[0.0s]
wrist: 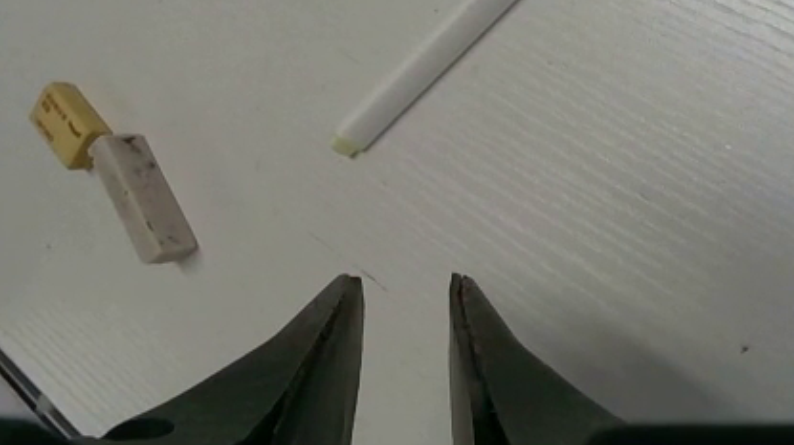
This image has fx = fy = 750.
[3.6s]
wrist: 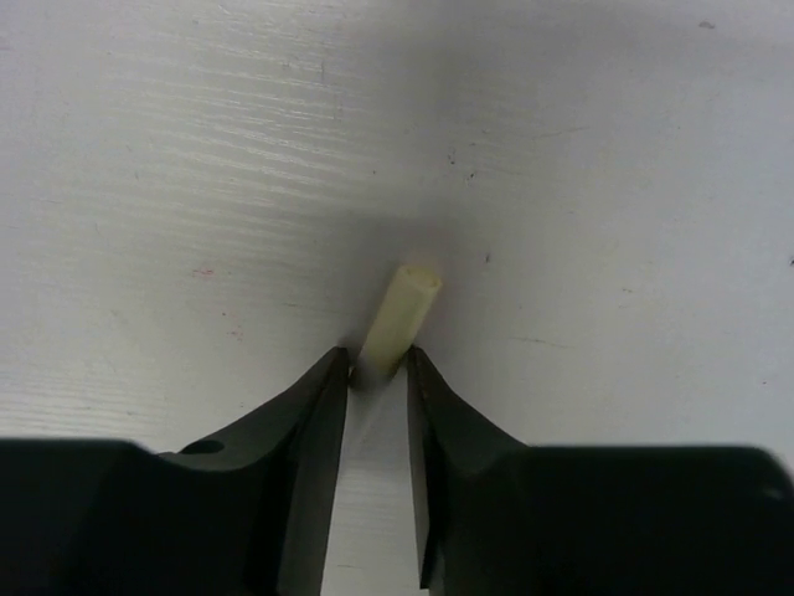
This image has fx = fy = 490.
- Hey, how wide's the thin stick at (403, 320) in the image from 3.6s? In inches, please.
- 0.5 in
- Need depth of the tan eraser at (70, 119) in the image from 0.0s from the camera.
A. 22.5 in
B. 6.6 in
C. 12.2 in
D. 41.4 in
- C. 12.2 in
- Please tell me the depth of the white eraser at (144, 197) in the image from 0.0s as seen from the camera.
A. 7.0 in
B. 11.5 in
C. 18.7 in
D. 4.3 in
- B. 11.5 in
